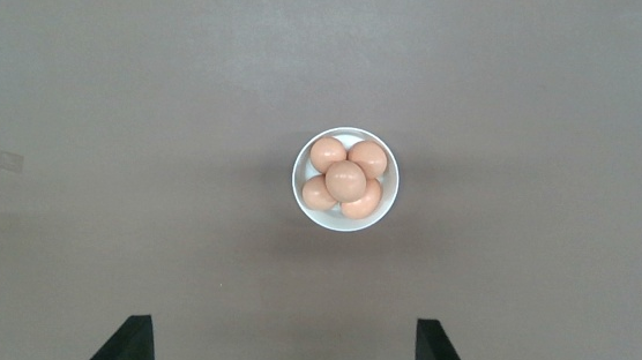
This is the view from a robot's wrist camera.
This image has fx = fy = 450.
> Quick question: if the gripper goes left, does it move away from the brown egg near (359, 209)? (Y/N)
Y
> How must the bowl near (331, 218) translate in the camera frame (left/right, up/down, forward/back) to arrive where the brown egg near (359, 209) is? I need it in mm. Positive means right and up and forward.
31, 12, -16
